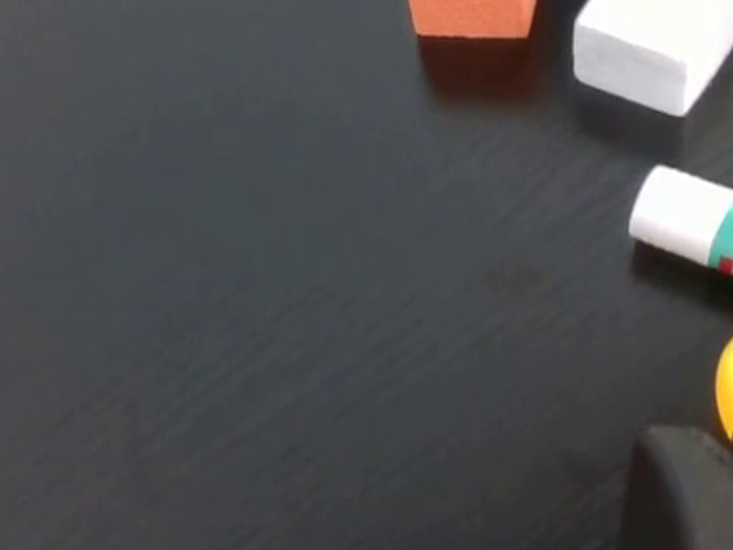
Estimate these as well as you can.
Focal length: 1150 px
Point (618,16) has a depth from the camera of 13.1 inches.
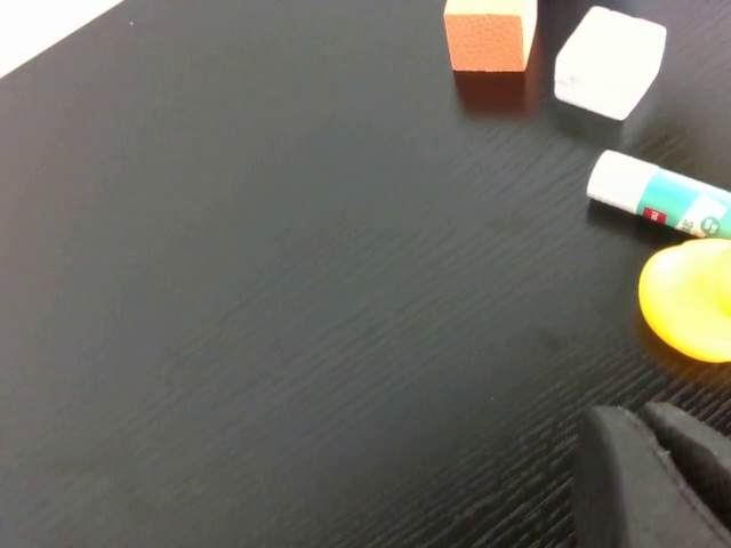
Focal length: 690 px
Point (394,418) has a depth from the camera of 10.8 inches.
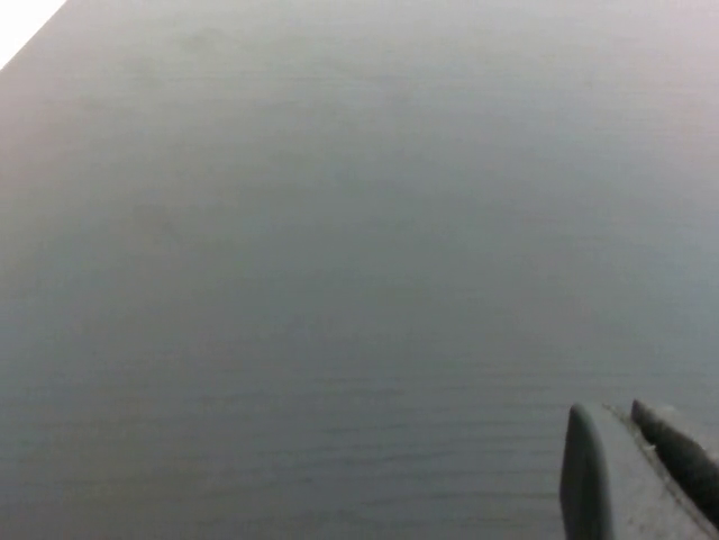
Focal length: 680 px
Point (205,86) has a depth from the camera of 11.2 inches.
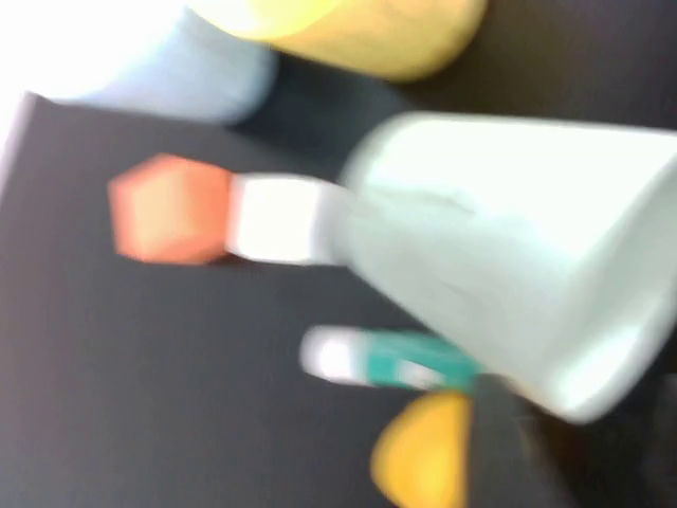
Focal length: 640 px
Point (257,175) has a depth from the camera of 11.9 inches.
